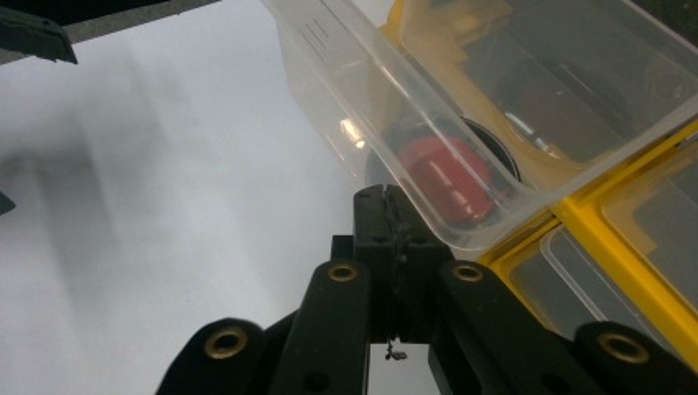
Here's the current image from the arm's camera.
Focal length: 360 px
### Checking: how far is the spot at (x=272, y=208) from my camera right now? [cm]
around 27.6 centimetres

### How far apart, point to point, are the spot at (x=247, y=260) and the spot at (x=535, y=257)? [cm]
around 18.6 centimetres

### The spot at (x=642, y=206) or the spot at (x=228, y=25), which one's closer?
the spot at (x=642, y=206)

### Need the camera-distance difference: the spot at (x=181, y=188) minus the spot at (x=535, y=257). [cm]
around 8.7 centimetres

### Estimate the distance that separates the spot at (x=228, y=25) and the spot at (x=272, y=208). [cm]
around 21.5 centimetres

